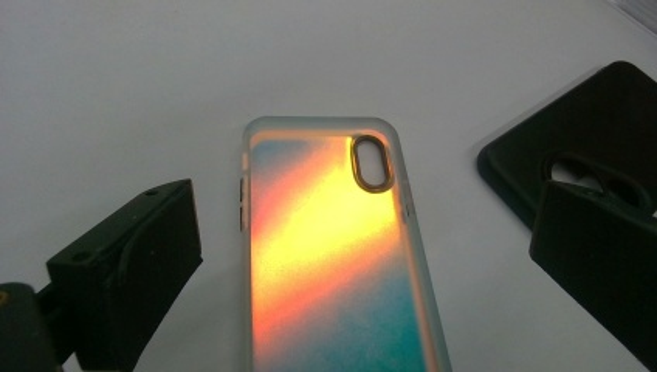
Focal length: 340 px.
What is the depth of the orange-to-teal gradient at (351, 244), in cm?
15.1
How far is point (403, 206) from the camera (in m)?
0.160
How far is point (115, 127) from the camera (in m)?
0.154
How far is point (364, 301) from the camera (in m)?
0.137
